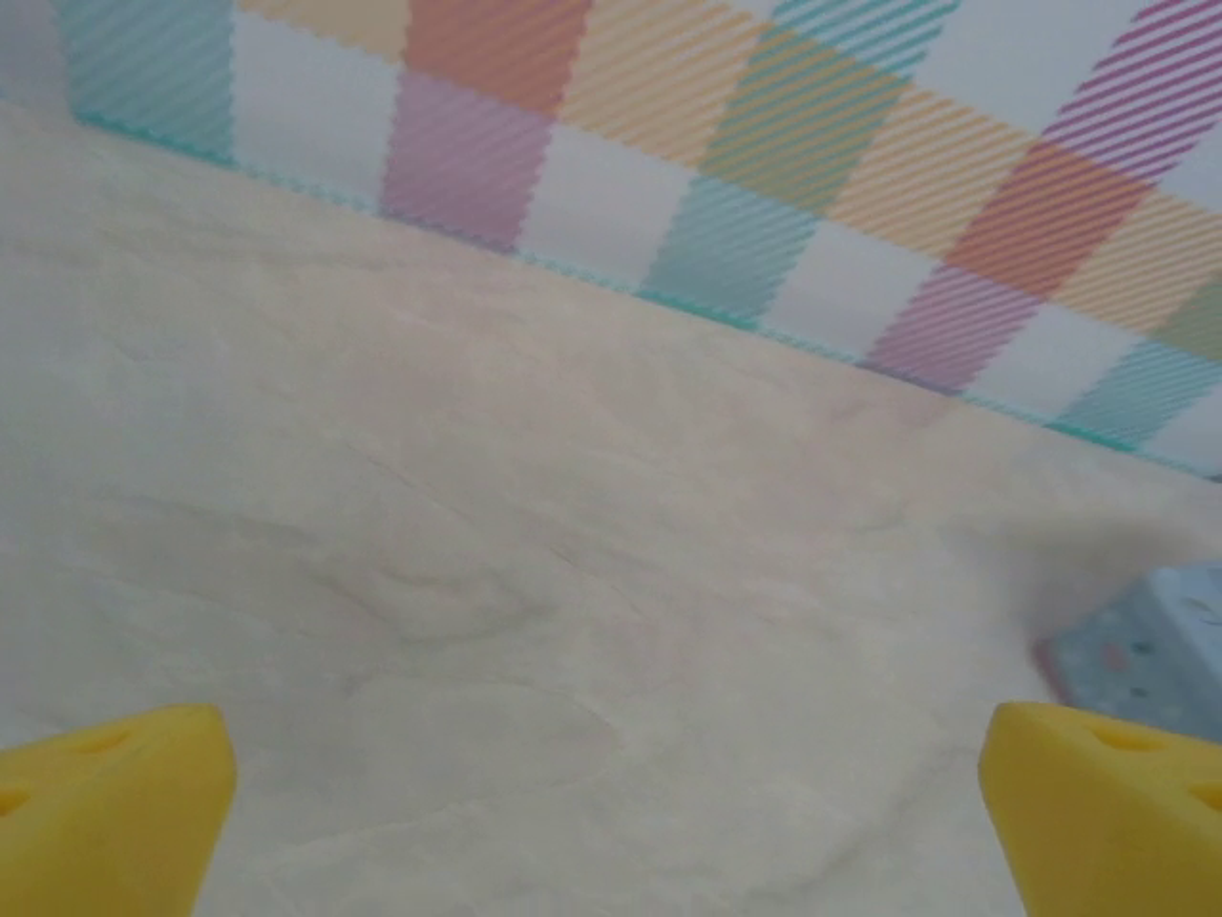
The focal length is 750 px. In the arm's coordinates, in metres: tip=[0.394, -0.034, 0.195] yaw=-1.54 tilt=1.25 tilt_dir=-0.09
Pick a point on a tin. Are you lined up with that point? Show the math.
Tin: pixel (1146, 660)
Spot straight below the gripper: below the picture
Offset right in the picture ≈ 0.307 m
Offset up in the picture ≈ 0.131 m
Picture right, in the arm's axes = (cos(yaw), sin(yaw)) = (cos(-1.54), sin(-1.54)) = (0.031, -1.000)
Picture up, in the arm's axes = (-sin(yaw), cos(yaw)) = (1.000, 0.031)
Move = offset right × picture right + offset up × picture up = 0.307 × (0.031, -1.000) + 0.131 × (1.000, 0.031) = (0.141, -0.303) m
New position = tip + move = (0.394, -0.034) + (0.141, -0.303) = (0.535, -0.337) m
Distance to move = √(0.141² + (-0.303)²) = 0.334 m
Lined up (within 0.02 m)? 0.334 ≥ 0.02, so no
